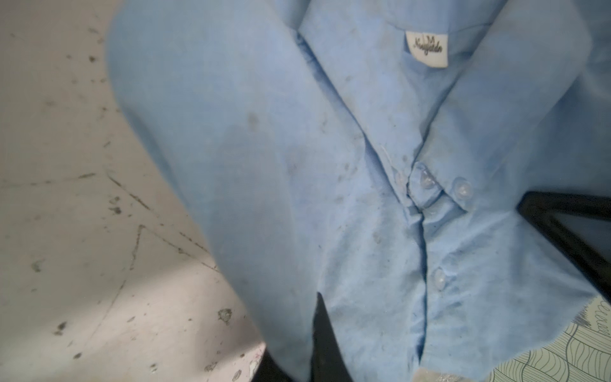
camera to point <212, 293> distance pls It's about 114 mm away.
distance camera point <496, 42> Point <496, 42> sits about 120 mm away.
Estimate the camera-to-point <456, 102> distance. Around 132 mm.
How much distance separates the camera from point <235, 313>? 123 mm or so.
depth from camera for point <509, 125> Depth: 123 mm.
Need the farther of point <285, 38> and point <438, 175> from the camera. Probably point <438, 175>.
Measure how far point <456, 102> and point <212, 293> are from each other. Best guess: 176 mm.
